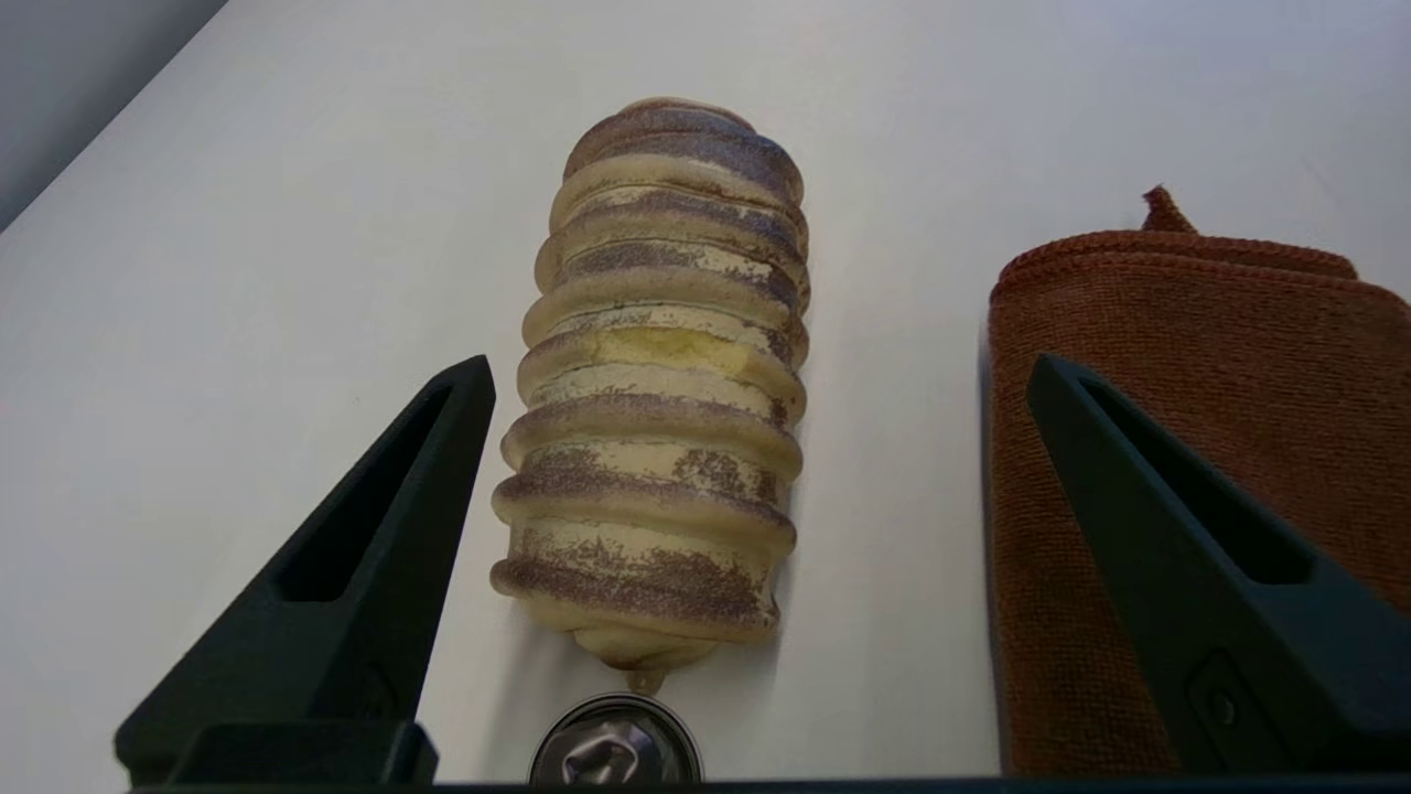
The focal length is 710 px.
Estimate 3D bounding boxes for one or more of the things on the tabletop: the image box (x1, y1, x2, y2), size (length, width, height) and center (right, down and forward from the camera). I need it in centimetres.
beige ribbed rubber object: [492, 99, 809, 693]; [13.9, 6.5, 5.0]; [-0.9, -0.7, 17.5] cm

